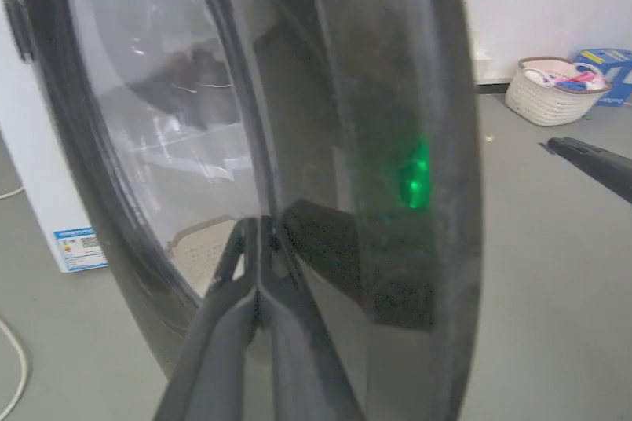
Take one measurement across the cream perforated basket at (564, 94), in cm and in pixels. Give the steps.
Physical size: about 28.8 cm
Edge pixels: (510, 83), (596, 101)
Apparent size = sqrt((596 - 510)^2 + (101 - 83)^2) = 88 px
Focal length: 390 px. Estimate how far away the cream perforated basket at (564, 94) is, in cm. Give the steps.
Depth = focal length * physical size / apparent size = 390 * 28.8 / 88 = 127.6 cm
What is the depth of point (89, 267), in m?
0.697
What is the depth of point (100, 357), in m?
0.624
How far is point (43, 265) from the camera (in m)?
0.734
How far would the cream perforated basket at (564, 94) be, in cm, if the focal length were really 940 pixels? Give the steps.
Depth = focal length * physical size / apparent size = 940 * 28.8 / 88 = 307.6 cm
